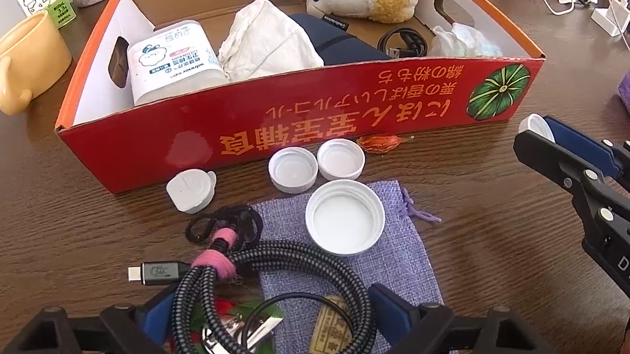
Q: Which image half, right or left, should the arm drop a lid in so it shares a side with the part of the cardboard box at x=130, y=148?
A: Left.
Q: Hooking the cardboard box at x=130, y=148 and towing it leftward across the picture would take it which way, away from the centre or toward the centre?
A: Away from the centre.
